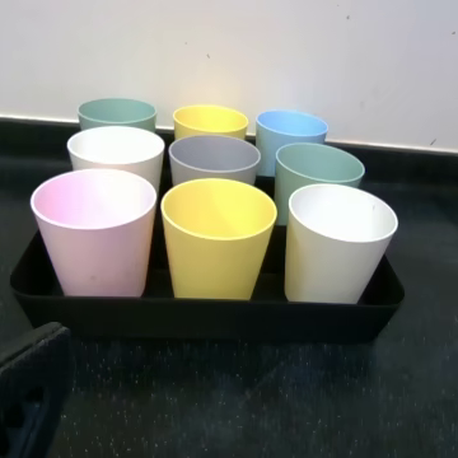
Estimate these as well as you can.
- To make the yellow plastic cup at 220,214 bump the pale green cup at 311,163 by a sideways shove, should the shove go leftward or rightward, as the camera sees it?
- Rightward.
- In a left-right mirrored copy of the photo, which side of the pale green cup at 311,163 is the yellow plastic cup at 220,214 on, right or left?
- Right.
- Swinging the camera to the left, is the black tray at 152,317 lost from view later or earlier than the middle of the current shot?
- Later.
